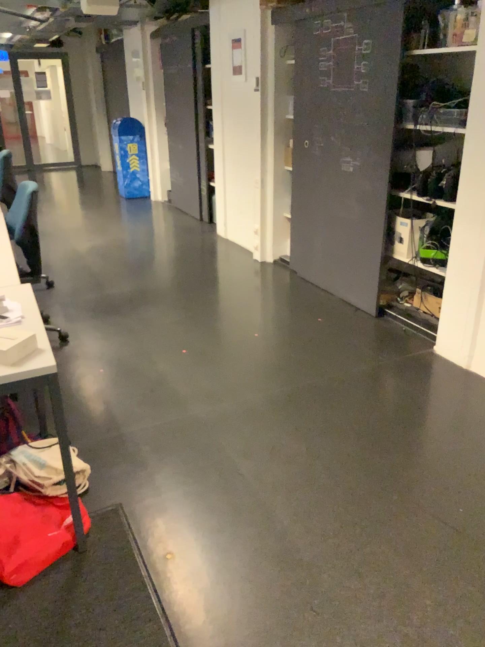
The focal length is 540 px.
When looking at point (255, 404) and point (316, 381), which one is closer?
point (255, 404)

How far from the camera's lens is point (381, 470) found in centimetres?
222

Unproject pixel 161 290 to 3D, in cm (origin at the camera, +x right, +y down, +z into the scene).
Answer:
(-63, -20, 424)

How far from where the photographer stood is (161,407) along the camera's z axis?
2.70m

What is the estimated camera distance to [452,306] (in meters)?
3.00

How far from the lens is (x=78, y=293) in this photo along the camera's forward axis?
13.9ft

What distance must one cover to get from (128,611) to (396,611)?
2.66ft

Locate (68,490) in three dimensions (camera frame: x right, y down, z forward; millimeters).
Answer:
(-655, 657, 2045)

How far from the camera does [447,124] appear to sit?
3035 millimetres

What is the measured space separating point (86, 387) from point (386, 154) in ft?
7.32

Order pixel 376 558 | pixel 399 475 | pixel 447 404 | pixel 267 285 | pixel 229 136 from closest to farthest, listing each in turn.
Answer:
1. pixel 376 558
2. pixel 399 475
3. pixel 447 404
4. pixel 267 285
5. pixel 229 136

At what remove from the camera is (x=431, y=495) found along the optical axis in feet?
6.80

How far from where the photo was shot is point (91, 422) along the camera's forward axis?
2584mm

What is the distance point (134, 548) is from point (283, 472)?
67 cm

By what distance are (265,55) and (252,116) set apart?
476mm

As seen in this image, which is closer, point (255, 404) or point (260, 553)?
point (260, 553)

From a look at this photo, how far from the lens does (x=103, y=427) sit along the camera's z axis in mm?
2541

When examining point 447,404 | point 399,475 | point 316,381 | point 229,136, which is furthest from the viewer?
point 229,136

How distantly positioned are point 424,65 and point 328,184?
3.13ft

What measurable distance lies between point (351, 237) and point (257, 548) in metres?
2.43

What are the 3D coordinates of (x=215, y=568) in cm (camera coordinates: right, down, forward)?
(-9, 83, 178)

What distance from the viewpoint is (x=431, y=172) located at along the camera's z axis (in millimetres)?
3344
